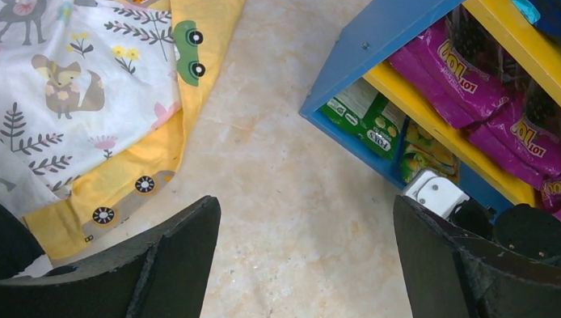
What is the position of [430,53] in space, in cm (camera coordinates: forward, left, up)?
(34.3, -15.2, 10.7)

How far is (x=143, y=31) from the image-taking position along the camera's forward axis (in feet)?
1.386

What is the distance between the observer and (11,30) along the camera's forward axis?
1.167ft

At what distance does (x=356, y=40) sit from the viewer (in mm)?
459

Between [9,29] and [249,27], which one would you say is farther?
[249,27]

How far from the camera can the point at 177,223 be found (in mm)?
108

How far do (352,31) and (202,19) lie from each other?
0.712 feet

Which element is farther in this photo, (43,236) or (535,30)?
(43,236)

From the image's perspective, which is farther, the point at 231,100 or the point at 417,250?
the point at 231,100

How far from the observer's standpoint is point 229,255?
406 mm

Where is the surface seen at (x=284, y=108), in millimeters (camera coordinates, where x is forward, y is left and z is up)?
(496, -7, 72)

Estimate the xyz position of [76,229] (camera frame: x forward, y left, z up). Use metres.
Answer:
(0.343, 0.193, -0.067)

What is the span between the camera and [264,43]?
513mm

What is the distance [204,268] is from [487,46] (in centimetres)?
41.7

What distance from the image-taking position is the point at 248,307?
0.399 m

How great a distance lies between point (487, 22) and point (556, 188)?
29.1 centimetres

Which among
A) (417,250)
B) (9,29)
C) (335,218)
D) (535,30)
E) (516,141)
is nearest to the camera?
(417,250)

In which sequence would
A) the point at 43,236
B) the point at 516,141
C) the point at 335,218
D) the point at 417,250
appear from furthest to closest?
the point at 335,218, the point at 516,141, the point at 43,236, the point at 417,250

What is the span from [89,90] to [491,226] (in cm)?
44.9

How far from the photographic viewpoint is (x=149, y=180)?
38.1 cm

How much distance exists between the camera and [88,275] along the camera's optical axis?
67mm

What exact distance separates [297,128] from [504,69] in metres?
0.270

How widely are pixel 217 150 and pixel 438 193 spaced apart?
26.0 cm
